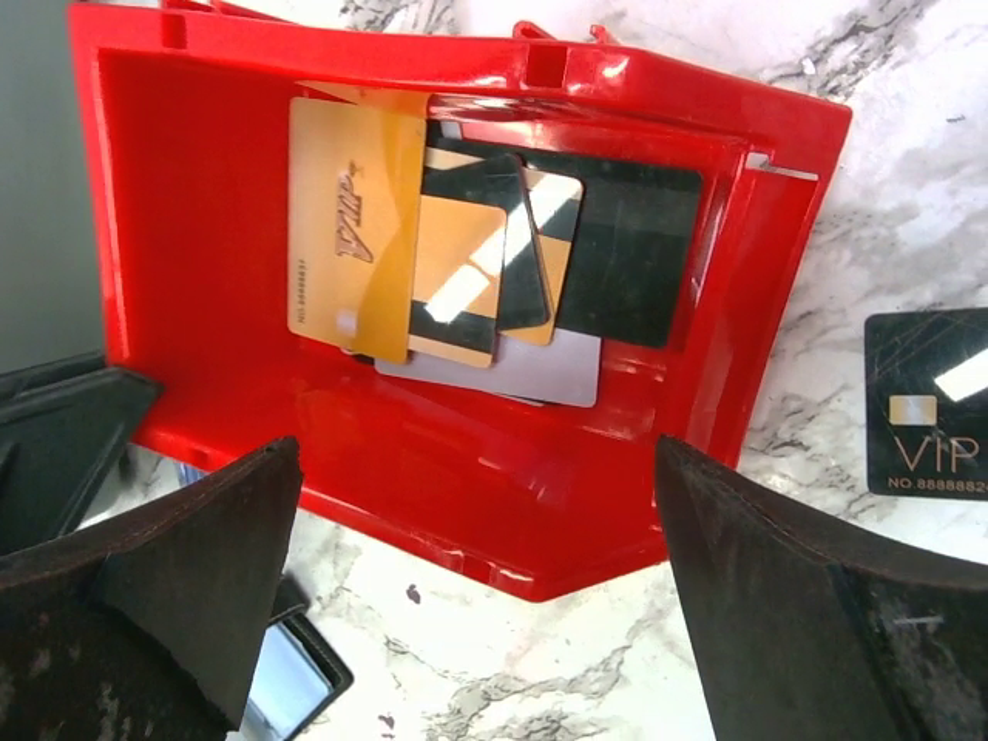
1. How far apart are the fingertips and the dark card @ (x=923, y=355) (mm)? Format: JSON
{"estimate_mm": 127}
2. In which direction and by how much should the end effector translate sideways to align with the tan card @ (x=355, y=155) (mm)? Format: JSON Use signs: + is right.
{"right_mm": -41}
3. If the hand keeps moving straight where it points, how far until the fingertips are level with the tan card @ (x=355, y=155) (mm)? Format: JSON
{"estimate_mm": 103}
